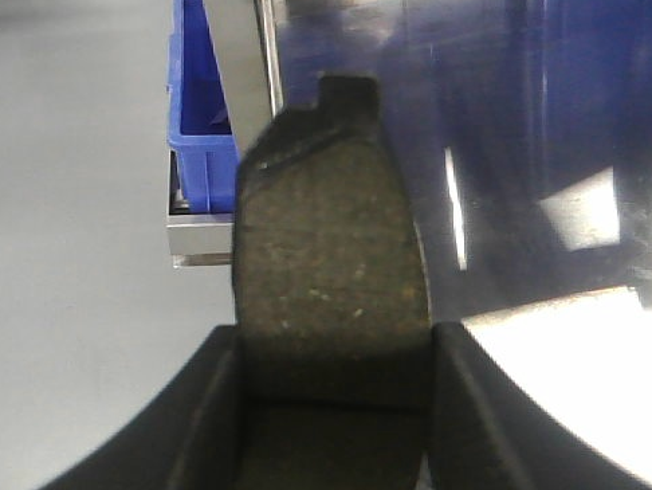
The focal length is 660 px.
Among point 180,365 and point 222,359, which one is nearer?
point 222,359

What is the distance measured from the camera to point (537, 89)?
458 millimetres

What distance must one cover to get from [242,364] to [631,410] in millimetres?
234

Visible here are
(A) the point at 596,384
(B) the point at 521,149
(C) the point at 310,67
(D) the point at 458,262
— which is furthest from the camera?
(C) the point at 310,67

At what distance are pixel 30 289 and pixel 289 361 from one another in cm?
129.0

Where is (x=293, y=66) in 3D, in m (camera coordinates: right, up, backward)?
(-0.025, 0.135, -0.493)

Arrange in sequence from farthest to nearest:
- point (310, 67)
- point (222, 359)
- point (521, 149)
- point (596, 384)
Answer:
1. point (310, 67)
2. point (521, 149)
3. point (596, 384)
4. point (222, 359)

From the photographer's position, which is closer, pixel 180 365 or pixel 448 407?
pixel 448 407

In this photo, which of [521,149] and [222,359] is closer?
[222,359]

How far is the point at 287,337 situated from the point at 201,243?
1.042m

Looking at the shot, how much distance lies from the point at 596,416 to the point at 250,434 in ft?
0.704

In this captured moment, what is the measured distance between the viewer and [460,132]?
0.430 m

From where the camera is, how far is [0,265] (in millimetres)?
1317

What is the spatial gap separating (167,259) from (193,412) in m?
1.240

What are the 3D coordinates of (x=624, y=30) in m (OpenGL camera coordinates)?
(0.231, 0.167, -0.503)

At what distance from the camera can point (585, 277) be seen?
340 mm

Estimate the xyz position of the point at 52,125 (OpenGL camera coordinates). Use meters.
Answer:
(-0.637, 0.279, -1.548)

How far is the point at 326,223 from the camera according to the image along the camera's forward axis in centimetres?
11.0

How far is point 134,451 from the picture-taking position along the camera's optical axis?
7.9cm

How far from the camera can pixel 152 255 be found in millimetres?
1300

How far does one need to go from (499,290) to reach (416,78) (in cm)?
20.1

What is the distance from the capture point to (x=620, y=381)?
29.6 centimetres

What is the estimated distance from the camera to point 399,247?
0.367 feet
